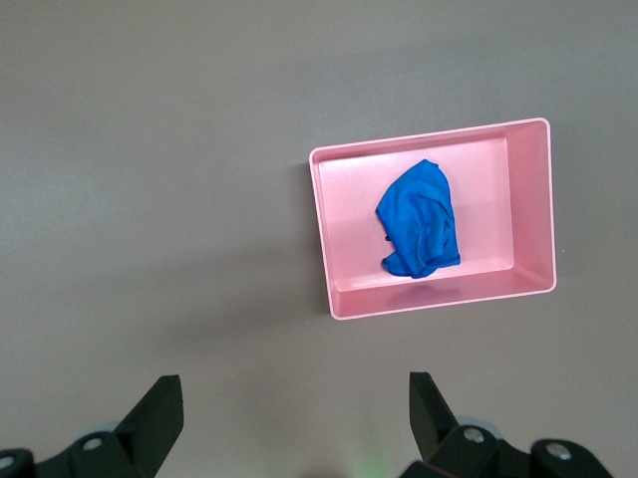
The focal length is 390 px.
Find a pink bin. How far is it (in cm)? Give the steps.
Location: (494, 164)
Opposite edges: (321, 234), (551, 203)
Size in pixels = √((551 - 321)² + (234 - 203)²) = 232 px
Physical size ≈ 33.1 cm
Distance = focal length · physical size / size in pixels = 390 · 33.1 / 232 = 55.6 cm
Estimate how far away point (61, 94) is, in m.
0.59
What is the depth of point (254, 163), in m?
0.61
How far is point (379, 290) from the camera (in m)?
0.63
